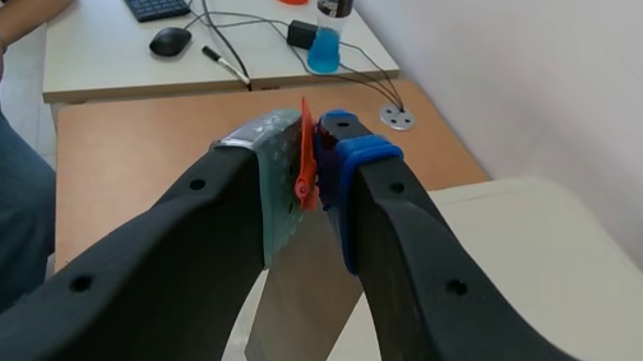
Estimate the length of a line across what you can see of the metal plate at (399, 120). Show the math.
Actual size ≈ 7.1 cm
Edges: (381, 113), (415, 123)
Apparent size = √((415 - 381)² + (123 - 113)²) = 35 px
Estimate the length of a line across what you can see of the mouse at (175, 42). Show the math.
Actual size ≈ 7.2 cm
Edges: (151, 42), (189, 42)
Apparent size = 189 - 151 = 38 px
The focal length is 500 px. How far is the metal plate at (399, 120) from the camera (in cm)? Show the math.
Depth = focal length × actual size / apparent size = 500 × 7.1 / 35 = 101.4 cm
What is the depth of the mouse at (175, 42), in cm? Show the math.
Depth = focal length × actual size / apparent size = 500 × 7.2 / 38 = 94.7 cm
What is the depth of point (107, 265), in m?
0.066
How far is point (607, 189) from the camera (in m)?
0.703
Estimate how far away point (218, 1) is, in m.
1.167
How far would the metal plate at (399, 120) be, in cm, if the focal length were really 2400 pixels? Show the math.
Depth = focal length × actual size / apparent size = 2400 × 7.1 / 35 = 486.9 cm
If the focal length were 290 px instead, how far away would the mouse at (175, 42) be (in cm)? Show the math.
Depth = focal length × actual size / apparent size = 290 × 7.2 / 38 = 54.9 cm
